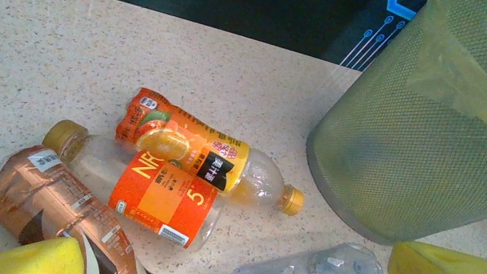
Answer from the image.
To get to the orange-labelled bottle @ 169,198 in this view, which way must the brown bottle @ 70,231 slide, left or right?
right

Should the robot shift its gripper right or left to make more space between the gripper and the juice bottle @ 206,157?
right

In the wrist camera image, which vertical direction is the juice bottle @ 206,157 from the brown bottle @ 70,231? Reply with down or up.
up

